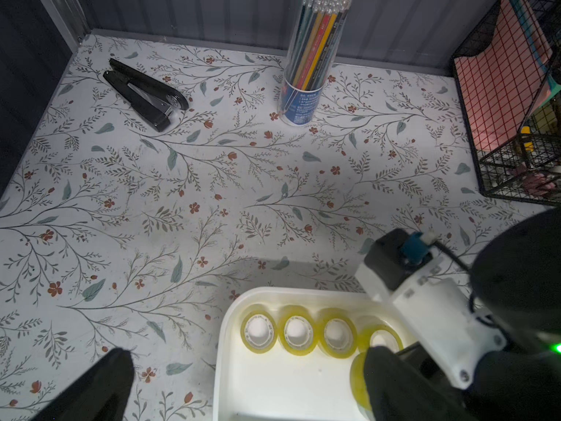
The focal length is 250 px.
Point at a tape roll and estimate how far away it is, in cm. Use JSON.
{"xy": [296, 323], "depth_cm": 31.7}
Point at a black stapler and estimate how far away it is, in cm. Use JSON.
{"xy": [151, 96], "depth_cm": 41.9}
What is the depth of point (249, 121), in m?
0.438
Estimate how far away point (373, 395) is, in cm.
9.1
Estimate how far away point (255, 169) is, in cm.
40.4
